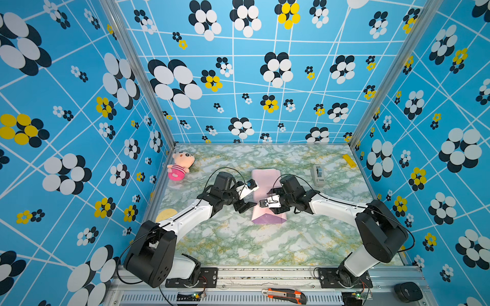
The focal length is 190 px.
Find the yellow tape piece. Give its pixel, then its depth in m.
(351, 162), 1.118 m
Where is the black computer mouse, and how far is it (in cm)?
(407, 292), 69.4 cm
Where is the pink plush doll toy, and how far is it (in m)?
(183, 161), 1.056 m
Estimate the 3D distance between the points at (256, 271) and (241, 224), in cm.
21.0
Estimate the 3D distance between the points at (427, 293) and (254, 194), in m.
0.776
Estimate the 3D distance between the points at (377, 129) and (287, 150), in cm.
50.1
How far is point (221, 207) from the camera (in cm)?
67.0
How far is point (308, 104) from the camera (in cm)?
105.6
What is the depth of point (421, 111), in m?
0.766
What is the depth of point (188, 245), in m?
0.839
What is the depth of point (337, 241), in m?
0.845
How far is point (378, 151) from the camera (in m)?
1.017
